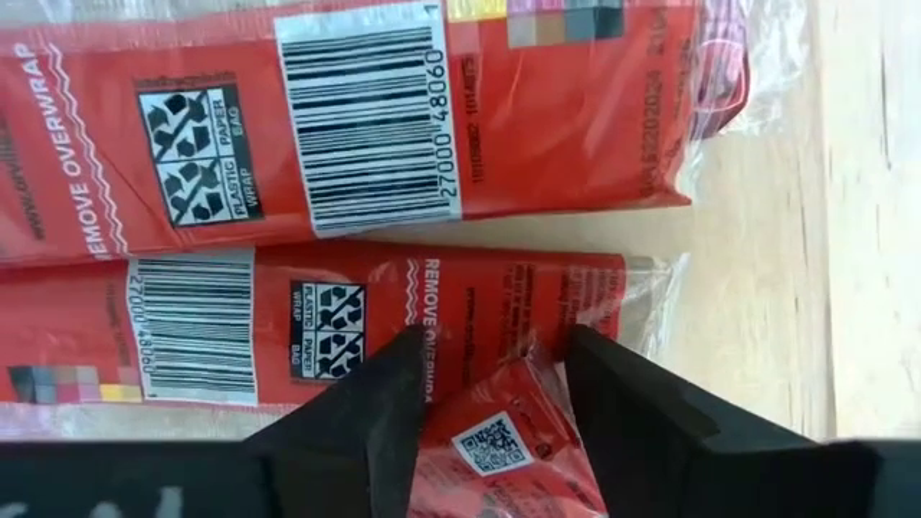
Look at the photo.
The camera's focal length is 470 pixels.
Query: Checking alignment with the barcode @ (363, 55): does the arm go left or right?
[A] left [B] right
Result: A
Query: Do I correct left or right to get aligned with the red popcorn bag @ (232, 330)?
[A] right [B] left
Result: B
